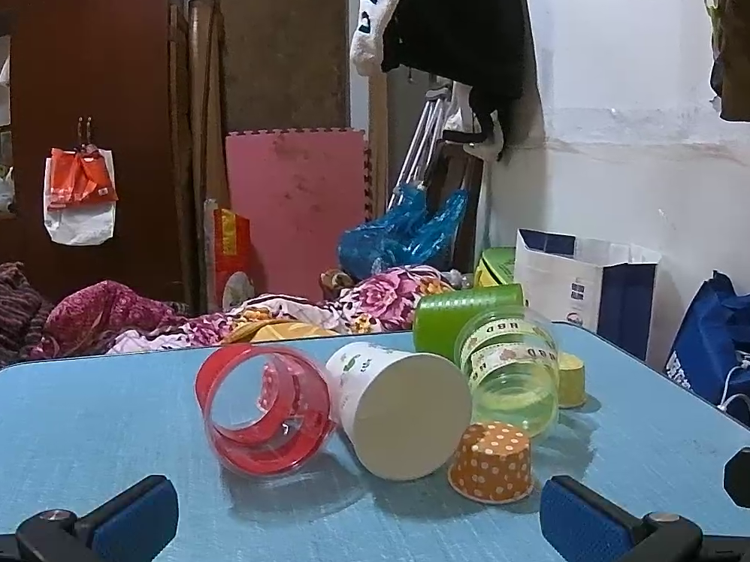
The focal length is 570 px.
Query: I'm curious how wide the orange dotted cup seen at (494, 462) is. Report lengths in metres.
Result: 0.044 m
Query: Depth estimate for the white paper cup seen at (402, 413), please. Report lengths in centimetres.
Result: 29.6 cm
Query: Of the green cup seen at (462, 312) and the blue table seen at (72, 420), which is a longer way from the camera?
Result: the green cup
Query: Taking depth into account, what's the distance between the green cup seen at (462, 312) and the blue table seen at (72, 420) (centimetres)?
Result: 29.9 cm
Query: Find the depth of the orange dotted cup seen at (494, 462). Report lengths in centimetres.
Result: 28.6 cm
